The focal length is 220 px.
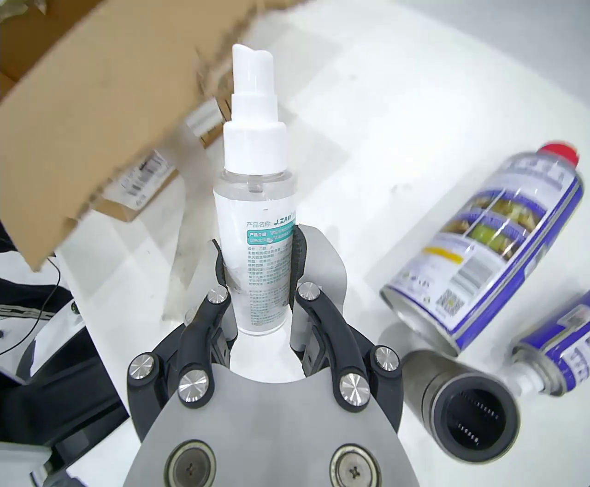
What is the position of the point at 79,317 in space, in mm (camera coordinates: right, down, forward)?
(-603, 227, 687)

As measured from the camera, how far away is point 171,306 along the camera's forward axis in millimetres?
256

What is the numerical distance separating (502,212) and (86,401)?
1004 mm

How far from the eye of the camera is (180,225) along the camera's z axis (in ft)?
0.910

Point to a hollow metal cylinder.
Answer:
(457, 396)

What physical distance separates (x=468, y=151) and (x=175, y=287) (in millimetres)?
356

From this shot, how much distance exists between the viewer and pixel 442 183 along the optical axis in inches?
8.50

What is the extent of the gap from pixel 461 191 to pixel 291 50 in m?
0.287

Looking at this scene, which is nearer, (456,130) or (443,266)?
(443,266)

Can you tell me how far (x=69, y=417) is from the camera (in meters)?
0.598

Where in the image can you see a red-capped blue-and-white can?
(484, 234)

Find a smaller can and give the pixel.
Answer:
(557, 346)

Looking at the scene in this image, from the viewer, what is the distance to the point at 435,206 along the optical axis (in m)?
0.213

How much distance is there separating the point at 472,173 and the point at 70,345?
3.413 ft

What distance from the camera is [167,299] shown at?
26.0cm

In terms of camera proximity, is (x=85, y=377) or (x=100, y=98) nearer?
(x=100, y=98)

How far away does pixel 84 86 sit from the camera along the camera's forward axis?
12.0 centimetres

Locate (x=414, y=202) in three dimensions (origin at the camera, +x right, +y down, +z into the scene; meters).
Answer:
(0.141, -0.041, 0.219)

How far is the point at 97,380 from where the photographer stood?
677 mm

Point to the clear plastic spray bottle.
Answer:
(253, 194)
